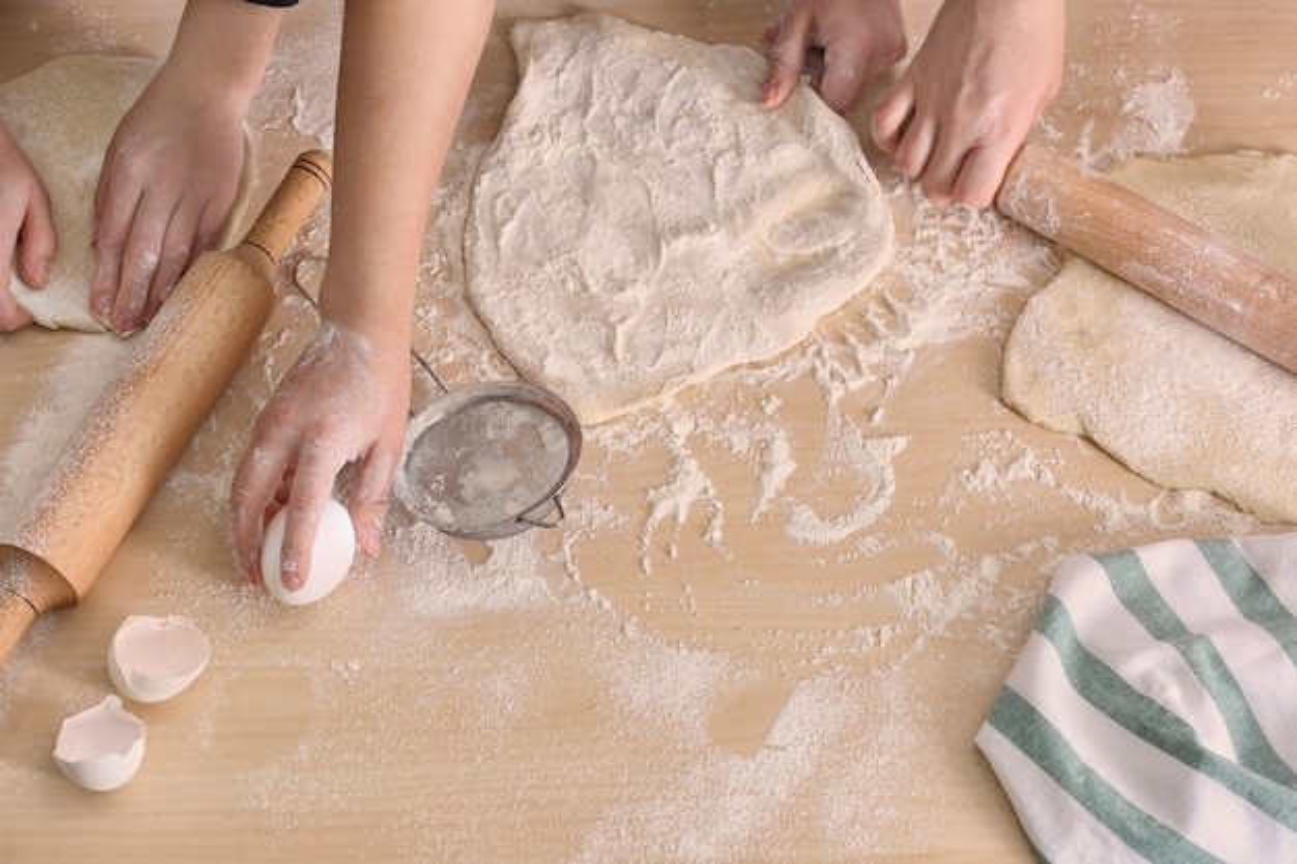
1. So how far is point 514,386 from the metal sieve near 483,454? I need it in inches.
1.7
2. What depth would a depth sensor at the camera report for the eggshell fragment near 156,657? I need it in inches.
42.3
3. What distance is point 440,682 from the camera at? I need it in inches.
42.3
4. Taking depth into account, what's the distance between point 1283,241 and the wooden rolling pin near 1155,251? I need it in inches.
3.6
5. Estimate, in the real 3D scene, the distance from point 446,664 to the eggshell fragment near 156,657. I need it in inches.
5.5
